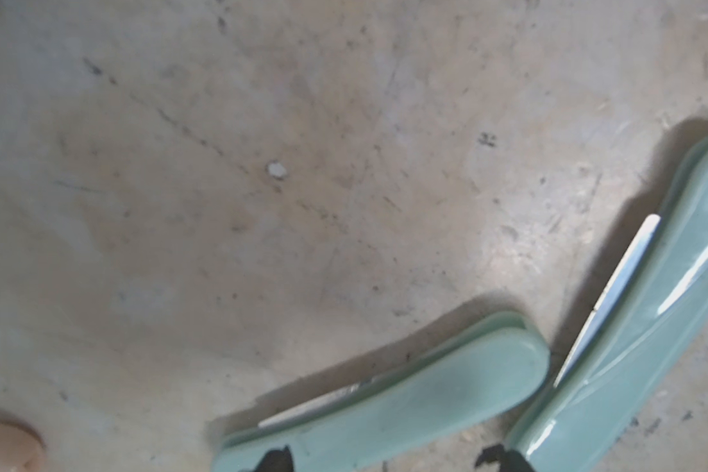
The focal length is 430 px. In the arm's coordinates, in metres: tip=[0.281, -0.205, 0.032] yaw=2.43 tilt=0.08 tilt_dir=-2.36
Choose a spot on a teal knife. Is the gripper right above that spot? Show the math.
Teal knife: pixel (390, 412)
Spot straight below the gripper: (380, 391)
Error right in the picture: about 0.003 m
Error up in the picture: about -0.007 m
Picture right, in the arm's axes = (cos(yaw), sin(yaw)) = (cos(2.43), sin(2.43)) = (-0.757, 0.653)
Picture up, in the arm's axes = (-sin(yaw), cos(yaw)) = (-0.653, -0.757)
Move = error right * picture right + error up * picture up = 0.003 * (-0.757, 0.653) + (-0.007) * (-0.653, -0.757) = (0.002, 0.007) m
Goal = tip + move = (0.281, -0.205) + (0.002, 0.007) = (0.283, -0.198) m
Length of the move = sqrt(0.002^2 + 0.007^2) = 0.007 m
Lined up (within 0.02 m)? 0.007 < 0.02, so yes
